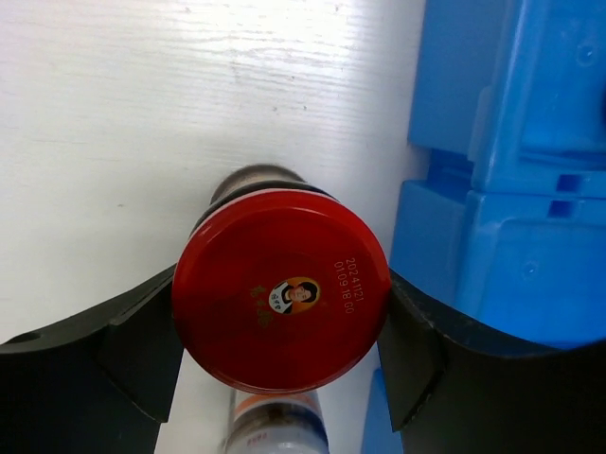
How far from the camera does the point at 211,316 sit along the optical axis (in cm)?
11.3

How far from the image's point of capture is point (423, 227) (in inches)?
8.09

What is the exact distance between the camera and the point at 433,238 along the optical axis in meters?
0.191

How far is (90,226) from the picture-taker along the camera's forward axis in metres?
0.239

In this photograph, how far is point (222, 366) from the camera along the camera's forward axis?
11.7cm

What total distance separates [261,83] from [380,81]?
0.073 meters

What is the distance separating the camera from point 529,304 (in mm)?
290

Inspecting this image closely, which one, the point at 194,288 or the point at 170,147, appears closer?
the point at 194,288

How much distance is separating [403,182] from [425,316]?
17.3 centimetres

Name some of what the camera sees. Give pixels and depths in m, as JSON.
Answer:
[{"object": "brown bottle", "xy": [281, 284], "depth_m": 0.113}]

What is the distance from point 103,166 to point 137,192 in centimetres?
2.5

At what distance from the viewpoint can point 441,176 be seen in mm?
218

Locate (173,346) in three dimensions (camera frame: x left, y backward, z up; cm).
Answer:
(4.1, -12.4, -3.9)

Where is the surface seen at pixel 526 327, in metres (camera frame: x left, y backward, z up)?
(-0.186, -0.296, -0.078)

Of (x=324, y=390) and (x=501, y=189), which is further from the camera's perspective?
(x=324, y=390)

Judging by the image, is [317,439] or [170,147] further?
[170,147]

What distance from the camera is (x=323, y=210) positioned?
109mm

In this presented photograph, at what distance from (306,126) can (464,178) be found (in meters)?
0.102
